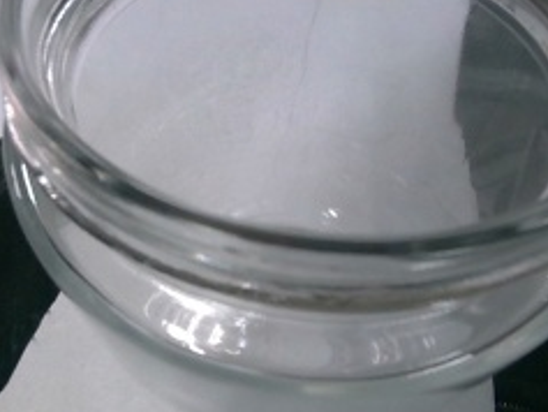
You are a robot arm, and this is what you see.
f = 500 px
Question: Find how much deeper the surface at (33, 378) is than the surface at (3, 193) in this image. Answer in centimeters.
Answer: 11.1

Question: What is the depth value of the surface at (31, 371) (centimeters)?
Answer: 18.9

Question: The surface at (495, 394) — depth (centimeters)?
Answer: 20.2

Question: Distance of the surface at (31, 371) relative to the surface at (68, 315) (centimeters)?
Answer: 2.4

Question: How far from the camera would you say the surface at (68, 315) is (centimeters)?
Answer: 20.3

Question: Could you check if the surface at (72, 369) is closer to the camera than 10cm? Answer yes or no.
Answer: no

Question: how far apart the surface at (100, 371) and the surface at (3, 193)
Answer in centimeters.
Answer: 13.4

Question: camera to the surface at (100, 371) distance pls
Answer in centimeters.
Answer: 19.1

